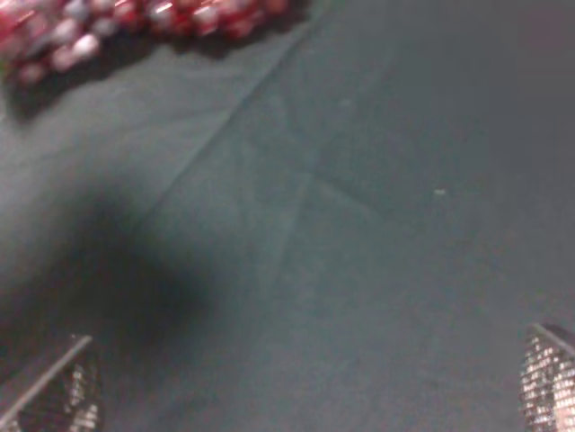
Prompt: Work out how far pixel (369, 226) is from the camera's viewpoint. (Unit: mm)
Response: approximately 388mm

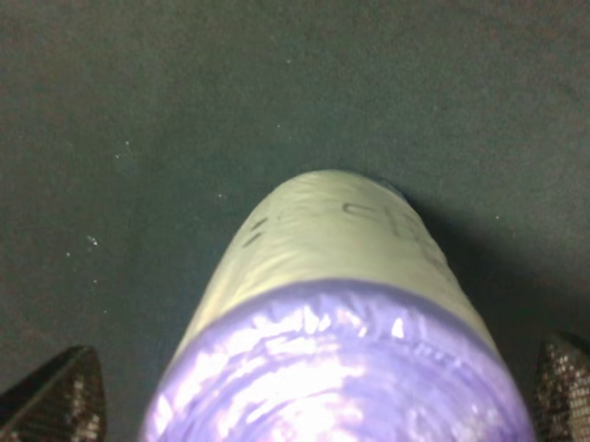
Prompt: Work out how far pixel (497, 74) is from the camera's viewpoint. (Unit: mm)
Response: approximately 182mm

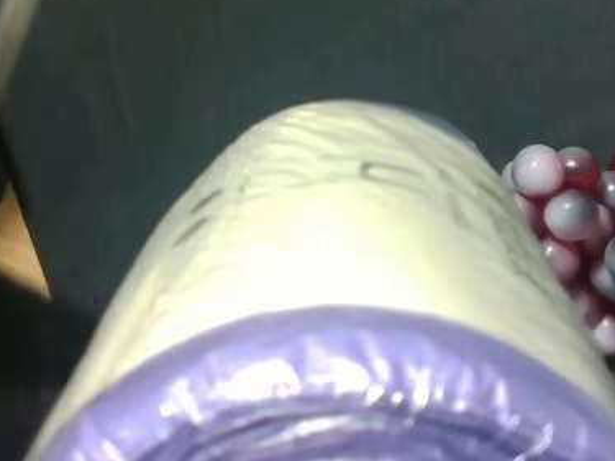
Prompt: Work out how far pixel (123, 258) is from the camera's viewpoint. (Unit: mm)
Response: approximately 489mm

